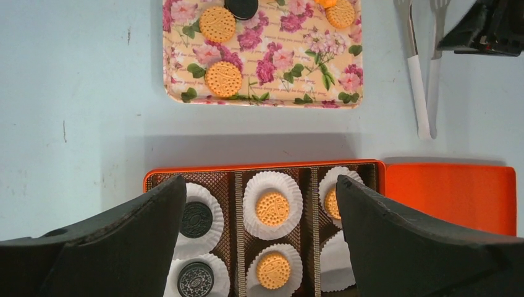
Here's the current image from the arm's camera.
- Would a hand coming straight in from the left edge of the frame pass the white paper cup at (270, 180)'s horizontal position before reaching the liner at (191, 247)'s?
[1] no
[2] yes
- [1] no
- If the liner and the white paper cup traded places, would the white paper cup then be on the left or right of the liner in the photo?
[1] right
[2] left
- [2] left
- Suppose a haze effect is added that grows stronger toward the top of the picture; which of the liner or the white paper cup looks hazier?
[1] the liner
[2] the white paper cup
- [2] the white paper cup
